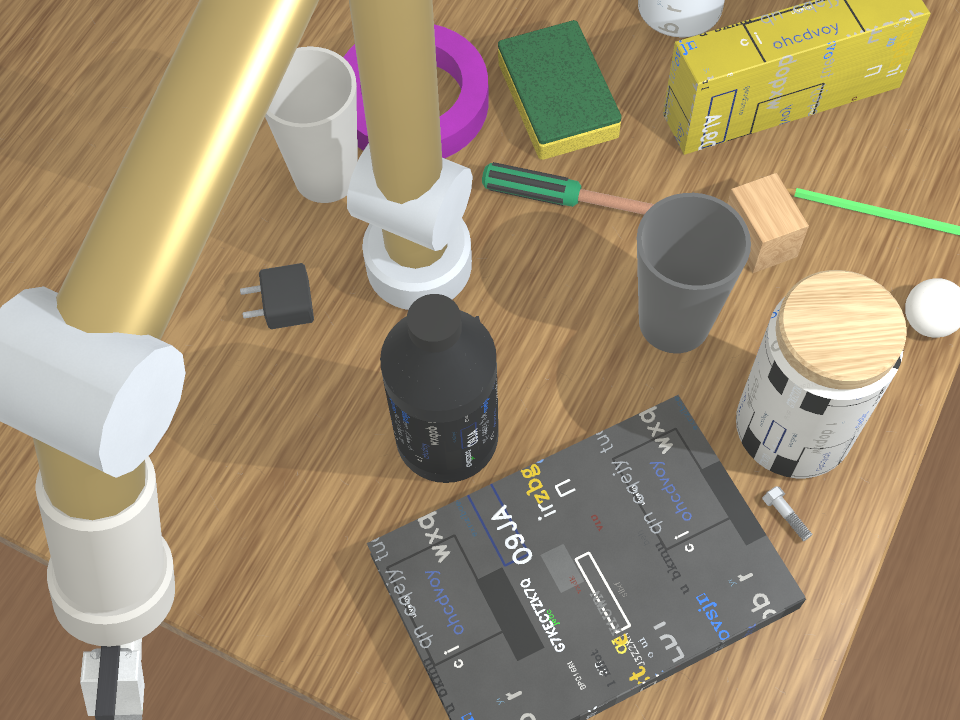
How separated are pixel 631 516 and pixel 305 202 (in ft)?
1.100

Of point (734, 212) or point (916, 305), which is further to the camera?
point (916, 305)

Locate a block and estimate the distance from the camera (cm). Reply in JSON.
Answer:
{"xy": [769, 221], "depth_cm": 89.3}

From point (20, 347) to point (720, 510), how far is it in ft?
1.535

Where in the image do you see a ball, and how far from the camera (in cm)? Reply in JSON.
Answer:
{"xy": [934, 307], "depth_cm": 86.7}

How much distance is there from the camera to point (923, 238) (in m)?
0.933

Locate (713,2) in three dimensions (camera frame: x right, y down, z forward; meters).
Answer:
(0.175, -0.268, 0.987)

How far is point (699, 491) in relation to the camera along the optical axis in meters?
0.829

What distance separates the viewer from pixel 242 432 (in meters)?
0.878

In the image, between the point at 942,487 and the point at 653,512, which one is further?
the point at 942,487

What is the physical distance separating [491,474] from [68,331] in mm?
401

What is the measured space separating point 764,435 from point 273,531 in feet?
1.041

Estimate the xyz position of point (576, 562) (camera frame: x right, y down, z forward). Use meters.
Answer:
(0.059, 0.125, 0.810)

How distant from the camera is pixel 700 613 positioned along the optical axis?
0.794 metres

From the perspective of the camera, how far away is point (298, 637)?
32.10 inches

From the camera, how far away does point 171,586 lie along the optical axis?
0.649 meters

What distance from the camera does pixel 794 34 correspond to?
0.911 meters

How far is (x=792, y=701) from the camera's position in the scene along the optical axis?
2.596ft

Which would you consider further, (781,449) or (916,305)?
(916,305)
